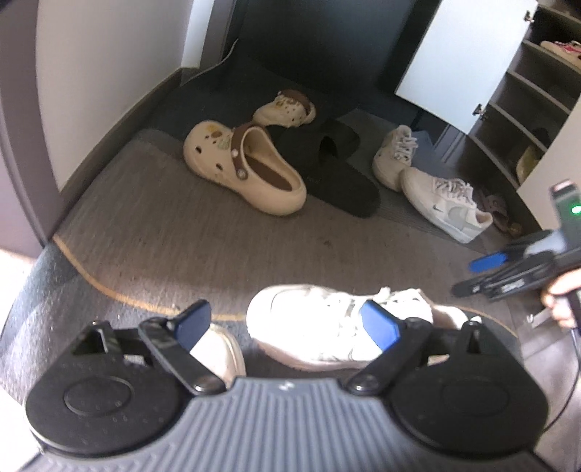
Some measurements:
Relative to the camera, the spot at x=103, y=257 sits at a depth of 0.302 m.
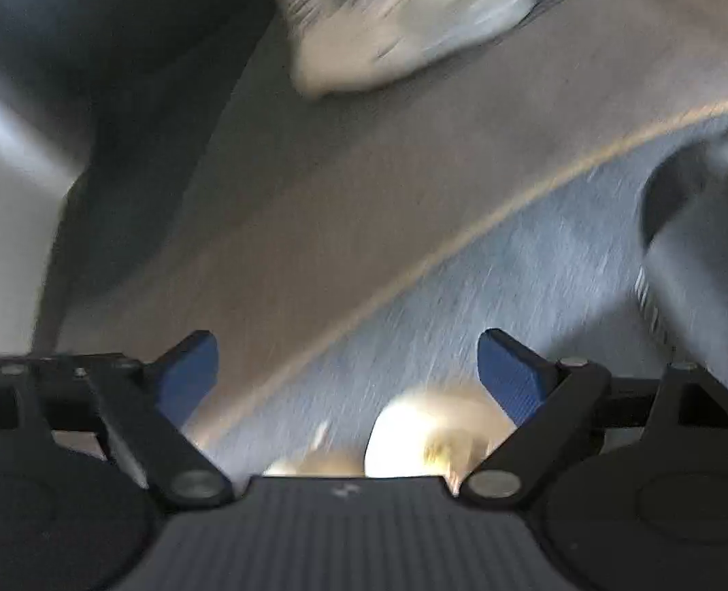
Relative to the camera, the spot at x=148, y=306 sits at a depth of 0.635 m.
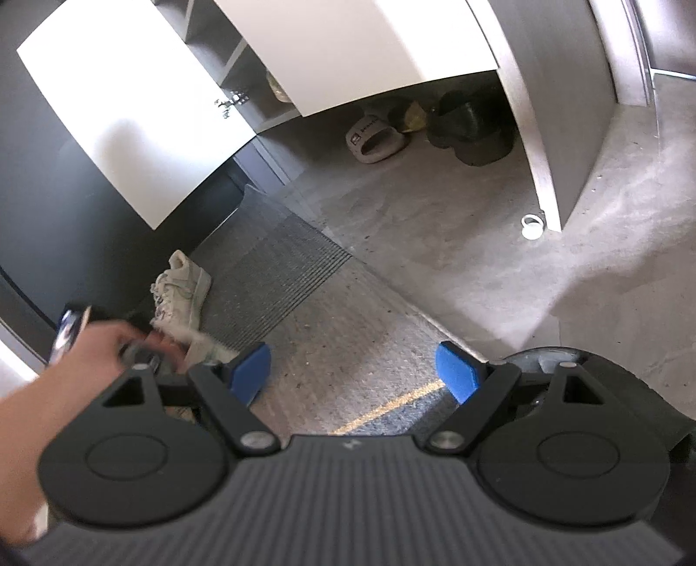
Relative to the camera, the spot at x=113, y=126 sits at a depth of 0.595 m.
